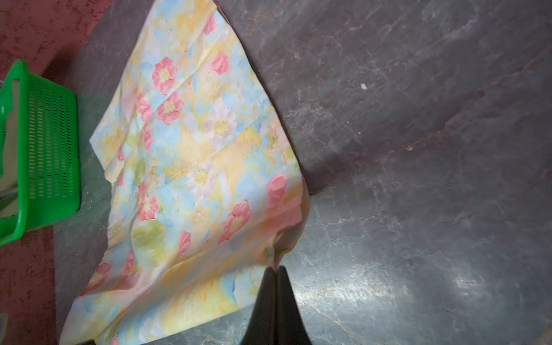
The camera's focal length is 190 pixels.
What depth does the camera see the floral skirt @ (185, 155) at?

26.9 cm

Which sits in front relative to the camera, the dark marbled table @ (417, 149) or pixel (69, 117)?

the dark marbled table @ (417, 149)

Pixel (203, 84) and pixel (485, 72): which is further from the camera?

pixel (203, 84)

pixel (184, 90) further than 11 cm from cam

yes

